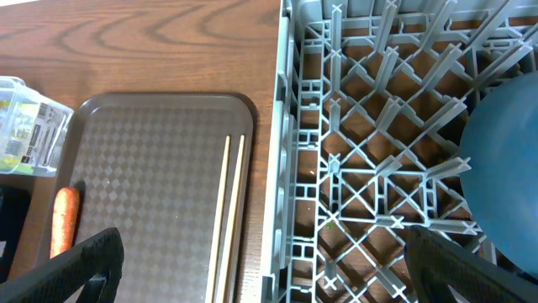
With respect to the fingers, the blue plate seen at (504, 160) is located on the right.
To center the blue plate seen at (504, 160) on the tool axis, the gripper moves 192 mm to the right and 27 mm down.
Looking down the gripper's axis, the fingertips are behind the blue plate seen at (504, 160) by 125 mm.
